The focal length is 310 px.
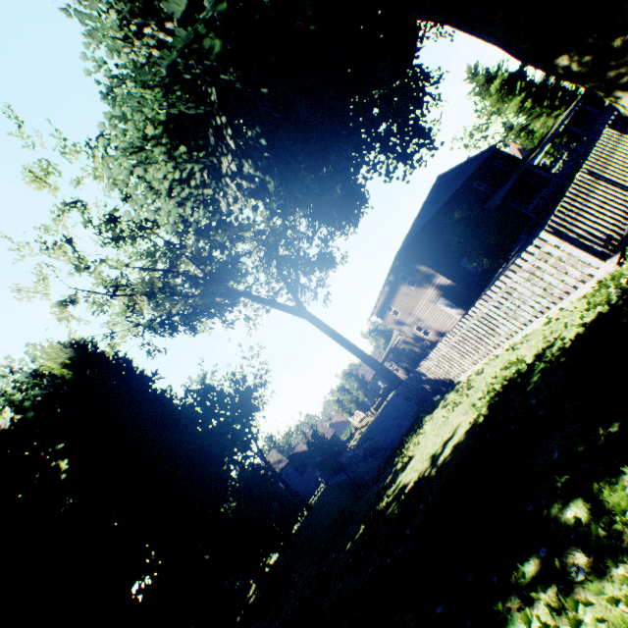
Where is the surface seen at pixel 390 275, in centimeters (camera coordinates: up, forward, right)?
(348, 2822, 683)

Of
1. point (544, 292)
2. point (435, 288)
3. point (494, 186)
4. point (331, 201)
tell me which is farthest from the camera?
point (494, 186)

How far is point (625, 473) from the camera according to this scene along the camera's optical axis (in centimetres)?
269

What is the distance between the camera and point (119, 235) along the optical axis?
1945cm

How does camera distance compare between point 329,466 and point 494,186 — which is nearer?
point 329,466

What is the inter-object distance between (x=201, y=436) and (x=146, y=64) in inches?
964

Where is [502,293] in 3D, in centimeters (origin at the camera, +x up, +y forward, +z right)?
(48, 742, 446)

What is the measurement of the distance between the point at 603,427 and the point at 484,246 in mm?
20916

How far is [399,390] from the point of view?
14188 mm

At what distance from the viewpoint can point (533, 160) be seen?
24.6 m

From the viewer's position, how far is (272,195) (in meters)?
14.5

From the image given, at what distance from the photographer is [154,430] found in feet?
73.5

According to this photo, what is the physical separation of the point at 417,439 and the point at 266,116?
14.0 m

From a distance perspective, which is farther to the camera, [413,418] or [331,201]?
[331,201]

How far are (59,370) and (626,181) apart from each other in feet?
112

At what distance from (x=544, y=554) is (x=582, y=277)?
209 inches

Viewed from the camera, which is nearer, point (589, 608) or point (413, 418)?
point (589, 608)

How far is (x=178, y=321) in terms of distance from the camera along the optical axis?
99.1ft

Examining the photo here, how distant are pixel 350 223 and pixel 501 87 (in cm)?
3145

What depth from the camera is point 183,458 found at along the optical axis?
2141 cm

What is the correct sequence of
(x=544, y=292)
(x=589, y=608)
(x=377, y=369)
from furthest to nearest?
(x=377, y=369) → (x=544, y=292) → (x=589, y=608)

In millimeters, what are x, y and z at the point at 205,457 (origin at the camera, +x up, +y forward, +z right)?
(-10072, 22000, -7597)

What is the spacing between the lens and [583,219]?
20.4ft
